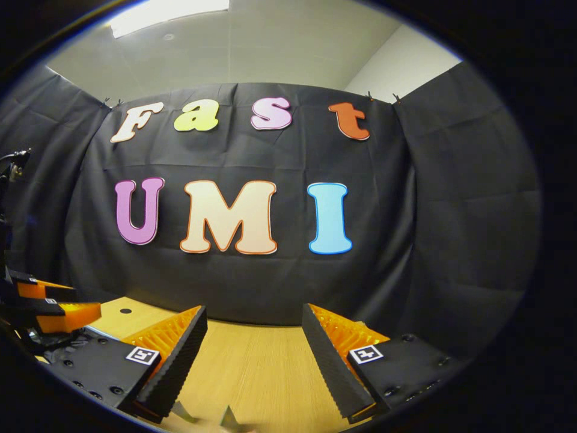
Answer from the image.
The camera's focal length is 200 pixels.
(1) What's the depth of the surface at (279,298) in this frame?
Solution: About 67.7 cm.
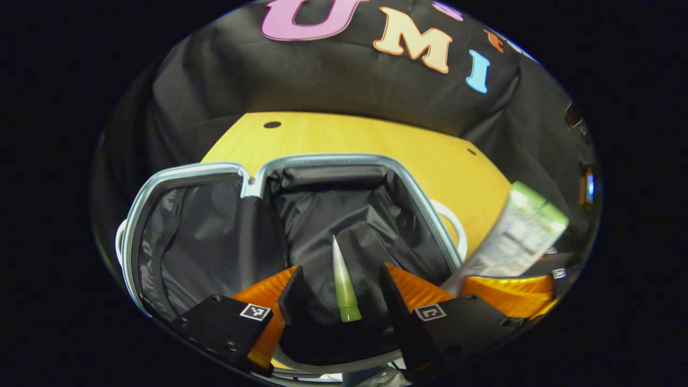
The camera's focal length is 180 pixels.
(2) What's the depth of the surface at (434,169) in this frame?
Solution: About 43.3 cm.
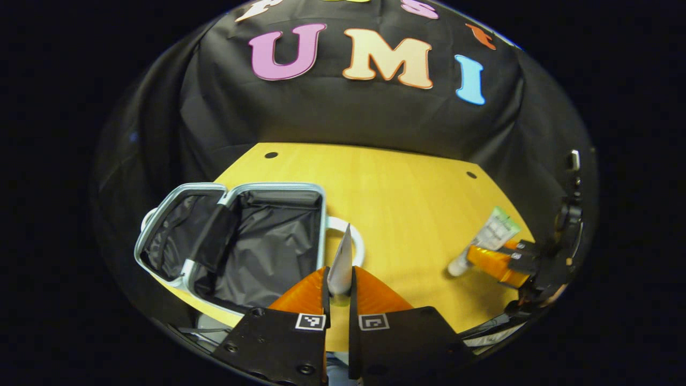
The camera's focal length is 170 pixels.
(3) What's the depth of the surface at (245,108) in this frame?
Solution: About 55.0 cm.
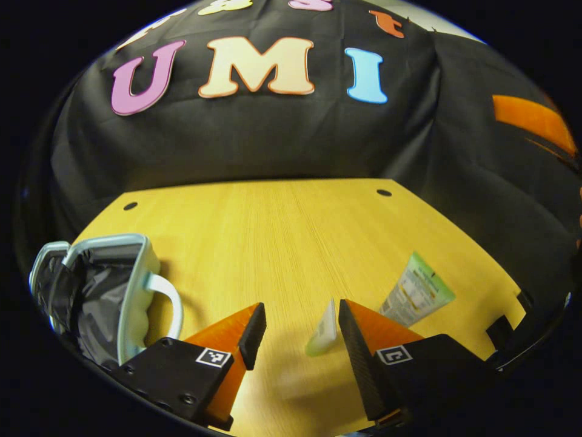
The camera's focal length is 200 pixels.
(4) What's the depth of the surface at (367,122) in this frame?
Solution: About 55.8 cm.
